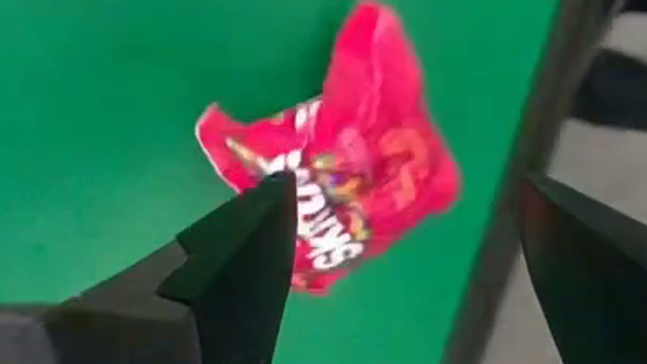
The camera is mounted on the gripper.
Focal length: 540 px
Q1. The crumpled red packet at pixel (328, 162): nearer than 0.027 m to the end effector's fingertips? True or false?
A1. False

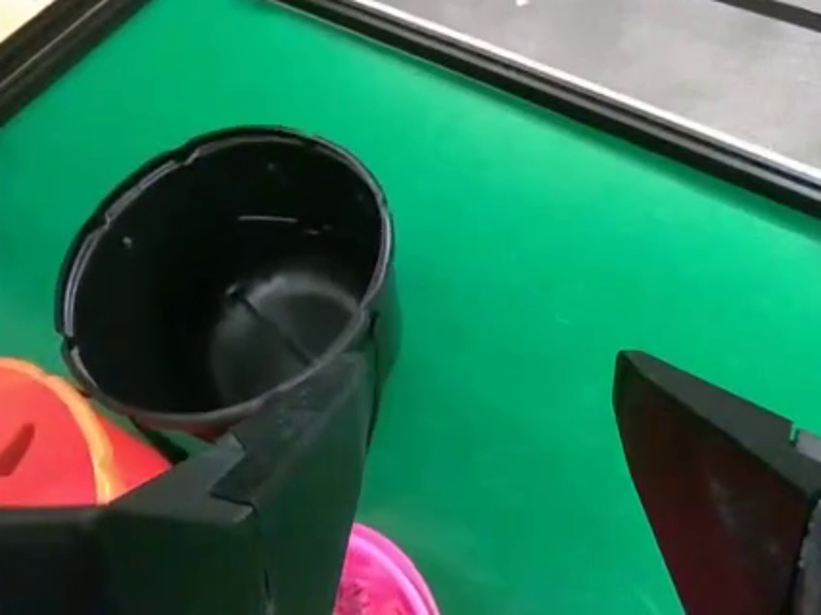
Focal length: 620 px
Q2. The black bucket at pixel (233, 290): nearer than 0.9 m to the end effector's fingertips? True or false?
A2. True

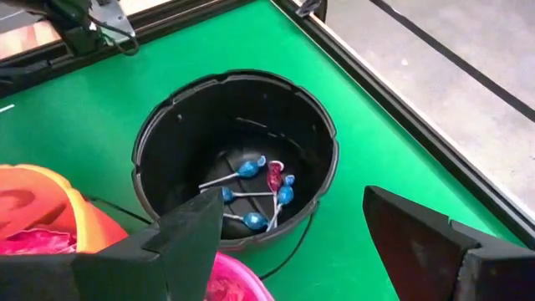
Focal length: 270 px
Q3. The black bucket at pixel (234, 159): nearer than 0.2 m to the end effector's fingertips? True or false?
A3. False

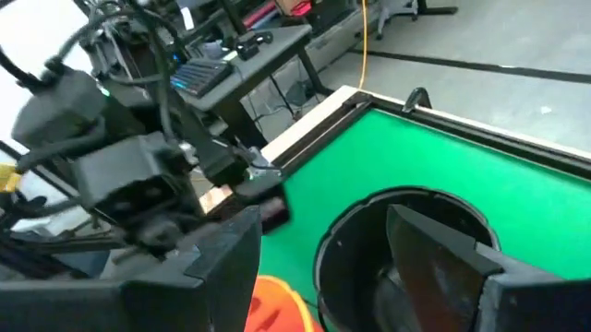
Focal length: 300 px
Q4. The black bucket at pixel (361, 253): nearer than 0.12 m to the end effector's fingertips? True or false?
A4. False

